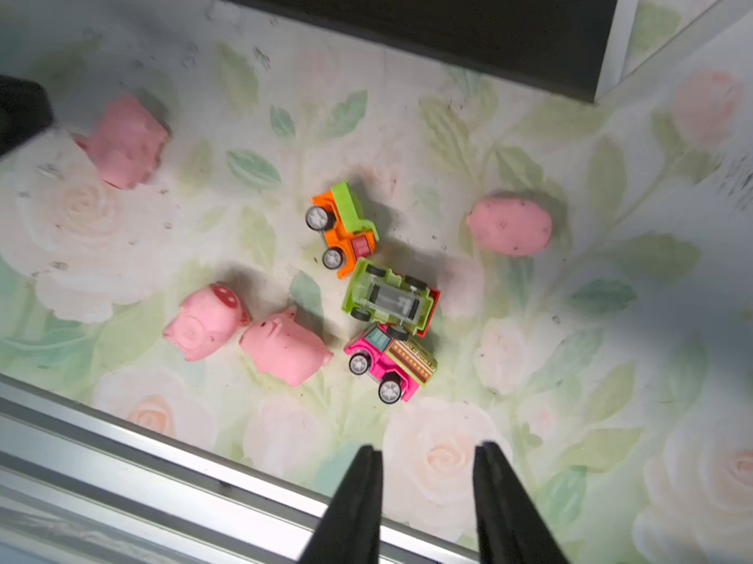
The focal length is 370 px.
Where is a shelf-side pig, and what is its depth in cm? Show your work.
Position in the image: (510, 225)
Endpoints: (469, 213), (551, 235)
Size in pixels = sqrt((551 - 469)^2 + (235 - 213)^2) = 85 px
Real size ≈ 4.8 cm
Depth = focal length * real size / size in pixels = 370 * 4.8 / 85 = 20.9 cm
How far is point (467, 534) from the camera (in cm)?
23.8
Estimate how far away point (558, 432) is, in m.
0.239
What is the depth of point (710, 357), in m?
0.241
